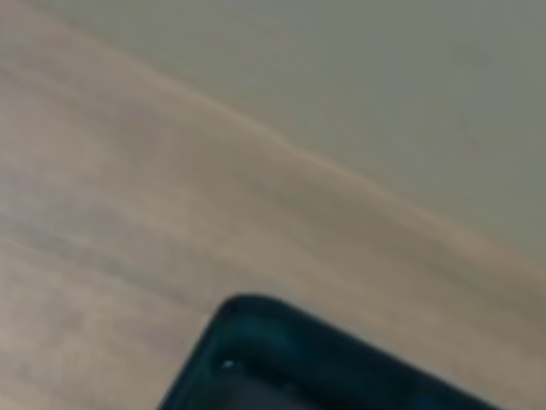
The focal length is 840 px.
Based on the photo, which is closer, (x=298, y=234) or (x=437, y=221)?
(x=298, y=234)

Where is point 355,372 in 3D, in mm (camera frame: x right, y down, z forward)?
(36, 73, 359)

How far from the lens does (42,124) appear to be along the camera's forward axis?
49.3cm

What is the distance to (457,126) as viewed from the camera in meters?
0.59

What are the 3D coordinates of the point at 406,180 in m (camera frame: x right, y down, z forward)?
(0.099, -0.018, 0.615)

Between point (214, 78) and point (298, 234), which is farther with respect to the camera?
point (214, 78)

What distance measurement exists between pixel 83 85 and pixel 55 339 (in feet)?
0.77

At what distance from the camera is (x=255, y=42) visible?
598mm

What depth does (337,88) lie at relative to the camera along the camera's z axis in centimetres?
59.8

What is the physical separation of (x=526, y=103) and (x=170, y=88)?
0.24 metres

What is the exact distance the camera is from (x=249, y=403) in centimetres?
35.8

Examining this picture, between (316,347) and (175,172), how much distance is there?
18.4cm

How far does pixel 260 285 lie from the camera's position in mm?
444

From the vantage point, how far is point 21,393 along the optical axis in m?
0.32

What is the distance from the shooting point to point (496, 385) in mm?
450

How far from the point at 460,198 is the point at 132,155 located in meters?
0.24

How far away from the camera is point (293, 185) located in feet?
1.82

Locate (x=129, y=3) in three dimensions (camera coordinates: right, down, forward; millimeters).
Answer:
(-91, -134, 607)

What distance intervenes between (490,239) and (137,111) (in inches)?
10.44

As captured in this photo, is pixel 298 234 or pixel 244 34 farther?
pixel 244 34

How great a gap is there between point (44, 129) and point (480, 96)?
281mm
